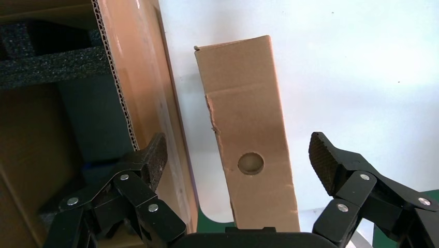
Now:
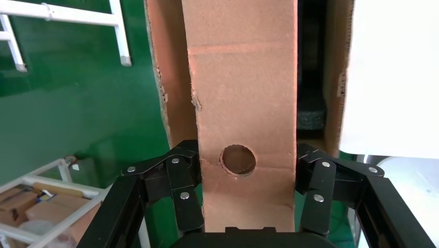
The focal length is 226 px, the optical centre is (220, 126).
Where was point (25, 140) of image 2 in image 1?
out of view
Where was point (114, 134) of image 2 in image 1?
out of view
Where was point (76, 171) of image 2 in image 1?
out of view
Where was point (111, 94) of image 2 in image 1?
out of view
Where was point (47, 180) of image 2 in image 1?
out of view
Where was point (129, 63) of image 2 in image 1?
out of view
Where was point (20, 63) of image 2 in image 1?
out of view
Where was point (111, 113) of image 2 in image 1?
out of view
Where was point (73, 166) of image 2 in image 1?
out of view
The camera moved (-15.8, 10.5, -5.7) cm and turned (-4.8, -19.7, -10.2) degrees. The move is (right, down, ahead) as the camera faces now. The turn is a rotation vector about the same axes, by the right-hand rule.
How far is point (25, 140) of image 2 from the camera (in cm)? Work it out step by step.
In image 1: out of view, so can't triangulate
Estimated depth ~ 203.0 cm
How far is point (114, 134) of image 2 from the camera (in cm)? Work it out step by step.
In image 1: out of view, so can't triangulate
Estimated depth ~ 164.5 cm
